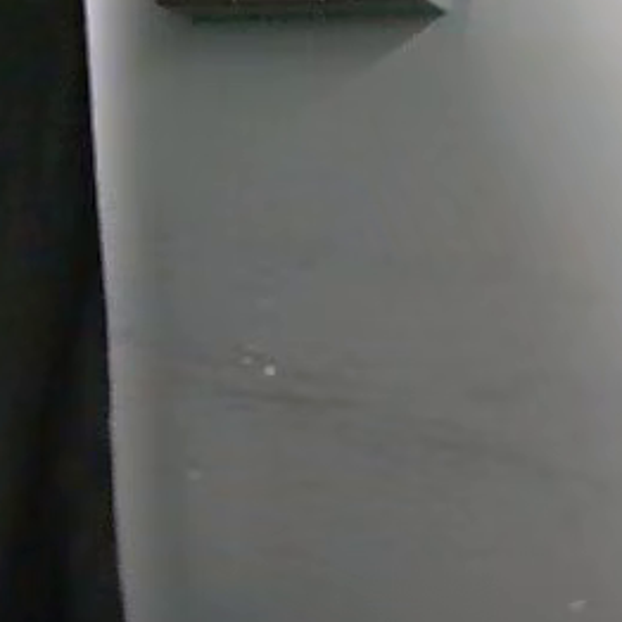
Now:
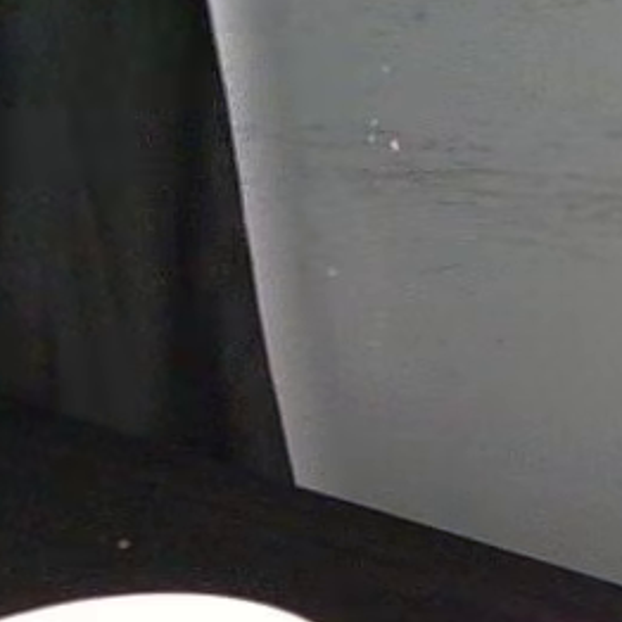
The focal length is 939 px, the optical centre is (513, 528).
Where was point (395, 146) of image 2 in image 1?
[270, 371]
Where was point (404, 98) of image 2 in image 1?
[284, 330]
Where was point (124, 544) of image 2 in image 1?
out of view
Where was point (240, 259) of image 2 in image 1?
[104, 461]
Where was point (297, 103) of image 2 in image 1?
[178, 317]
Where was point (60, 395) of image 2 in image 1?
out of view
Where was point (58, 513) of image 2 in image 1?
out of view
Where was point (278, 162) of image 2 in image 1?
[151, 367]
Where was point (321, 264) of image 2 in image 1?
[184, 467]
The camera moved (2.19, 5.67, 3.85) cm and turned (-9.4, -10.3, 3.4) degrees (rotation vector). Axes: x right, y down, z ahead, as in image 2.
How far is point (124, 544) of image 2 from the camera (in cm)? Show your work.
Same point in image 1: out of view, so can't triangulate
Depth by eye ~ 49.3 cm
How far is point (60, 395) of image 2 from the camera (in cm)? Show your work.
Same point in image 1: out of view, so can't triangulate
Depth by eye ~ 88.4 cm
